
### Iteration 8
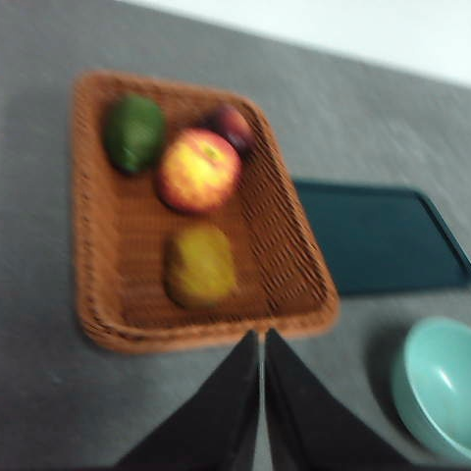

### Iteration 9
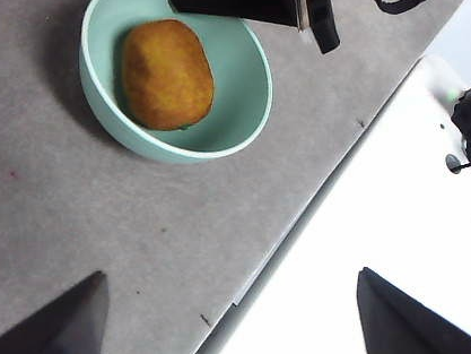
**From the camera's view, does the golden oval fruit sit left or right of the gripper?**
left

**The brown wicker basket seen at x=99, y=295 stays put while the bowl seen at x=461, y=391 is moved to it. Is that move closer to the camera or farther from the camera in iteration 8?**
closer

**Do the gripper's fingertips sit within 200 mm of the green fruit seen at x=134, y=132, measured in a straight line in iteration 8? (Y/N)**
N

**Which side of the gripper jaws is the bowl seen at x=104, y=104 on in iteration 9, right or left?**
left

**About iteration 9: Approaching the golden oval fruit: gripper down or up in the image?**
up

